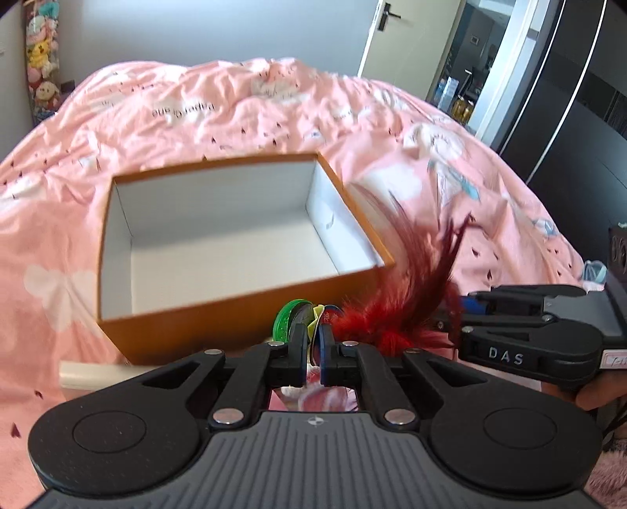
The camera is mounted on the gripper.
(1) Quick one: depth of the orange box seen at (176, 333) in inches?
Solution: 9.6
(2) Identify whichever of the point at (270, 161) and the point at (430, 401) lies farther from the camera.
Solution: point at (270, 161)
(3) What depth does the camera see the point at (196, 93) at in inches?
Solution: 26.1
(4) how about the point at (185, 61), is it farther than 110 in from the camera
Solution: nope
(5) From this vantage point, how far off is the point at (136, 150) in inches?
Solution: 19.9
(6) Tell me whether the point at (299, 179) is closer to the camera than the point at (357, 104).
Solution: yep
